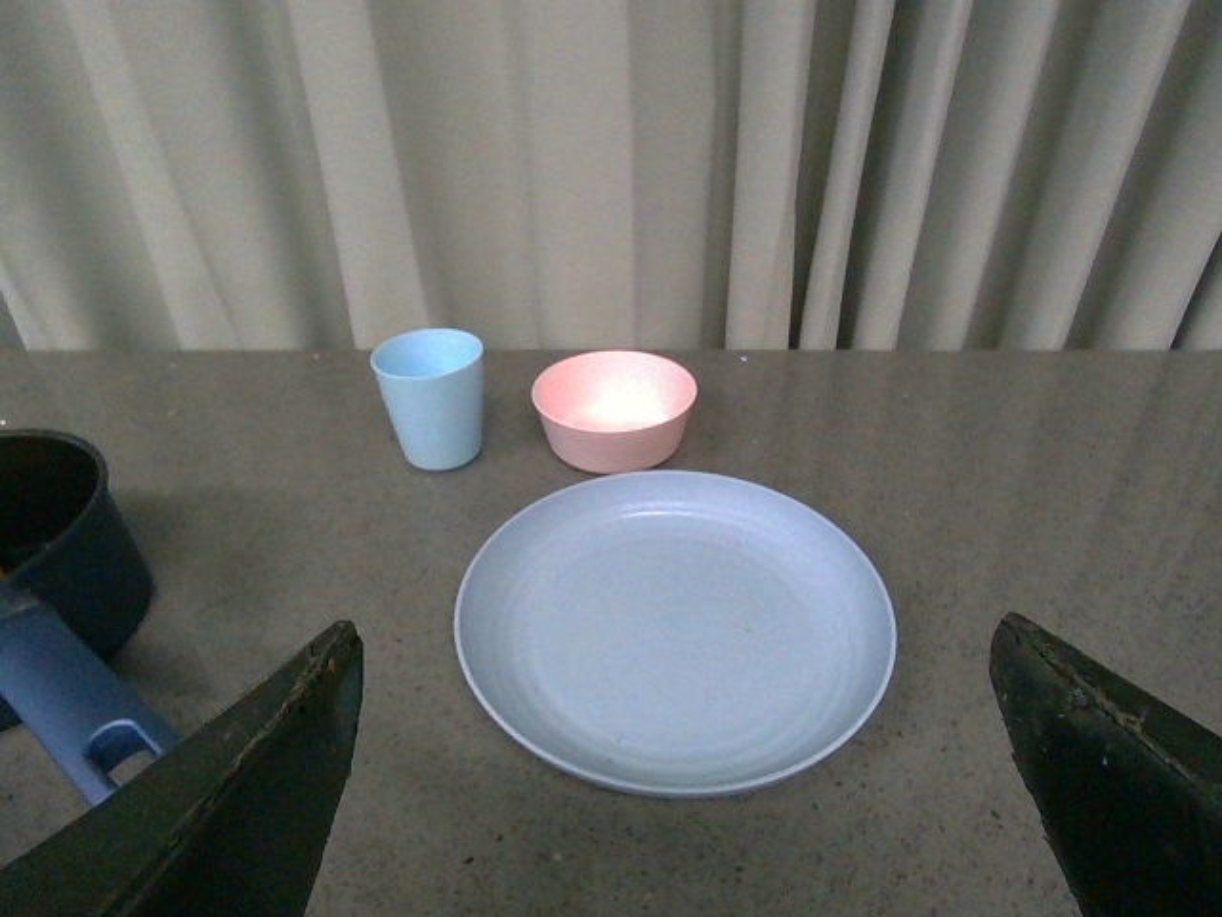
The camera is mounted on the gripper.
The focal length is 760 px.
Prompt: Estimate how far from the lens the plate is. I need it in m.
Response: 0.408

Prompt: Before I do anything, I need to know how wide the plate is. I need it in m.
Response: 0.218

Prompt: Measure the straight-line distance from the plate at 673,631 to the pot handle at 90,725. I need it in m.
Response: 0.259

